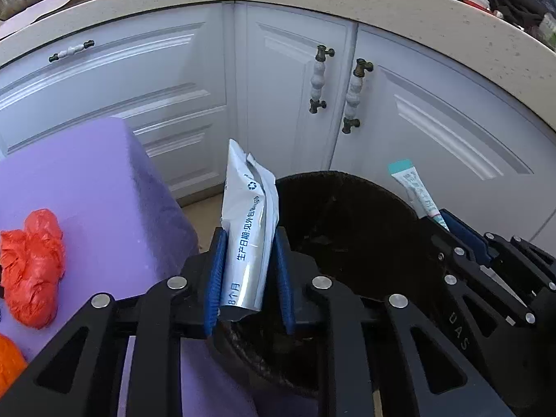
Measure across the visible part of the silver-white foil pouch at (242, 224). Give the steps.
Actual span ≈ 2.7 cm
Edges: (221, 222), (276, 228)
Span in pixels = √((276 − 221)² + (228 − 222)²) = 55 px
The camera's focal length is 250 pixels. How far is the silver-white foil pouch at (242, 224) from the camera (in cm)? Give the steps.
Distance = focal length × actual span ÷ span in pixels = 250 × 2.7 ÷ 55 = 12.3 cm
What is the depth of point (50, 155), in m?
0.246
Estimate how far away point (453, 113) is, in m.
0.210
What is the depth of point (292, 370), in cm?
23.6
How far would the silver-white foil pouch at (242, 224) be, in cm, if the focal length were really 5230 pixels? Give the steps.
Distance = focal length × actual span ÷ span in pixels = 5230 × 2.7 ÷ 55 = 256.7 cm
